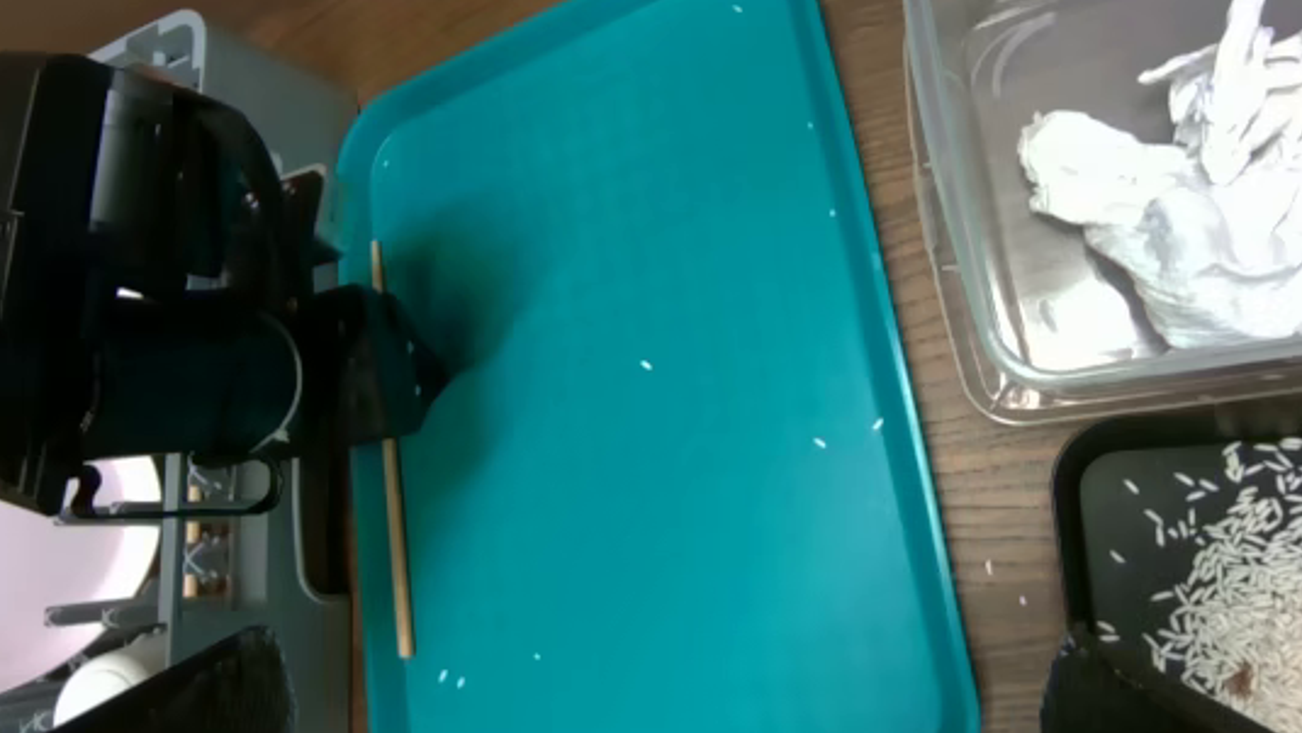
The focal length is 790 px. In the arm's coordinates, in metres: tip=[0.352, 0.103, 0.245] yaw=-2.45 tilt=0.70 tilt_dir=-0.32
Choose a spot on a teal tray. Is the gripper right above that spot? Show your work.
Teal tray: pixel (687, 622)
Where the gripper would land: (917, 555)
Offset right in the image ≈ -0.101 m
Offset up in the image ≈ -0.033 m
Image right, in the arm's axes = (cos(yaw), sin(yaw)) = (cos(-2.45), sin(-2.45)) = (-0.770, -0.638)
Image up, in the arm's axes = (-sin(yaw), cos(yaw)) = (0.638, -0.770)
Move = offset right × image right + offset up × image up = -0.101 × (-0.770, -0.638) + (-0.033) × (0.638, -0.770) = (0.057, 0.090) m
New position = tip + move = (0.352, 0.103) + (0.057, 0.090) = (0.409, 0.193) m
Distance to move = √(0.057² + 0.090²) = 0.107 m
Lined up (within 0.02 m)? 0.107 ≥ 0.02, so no
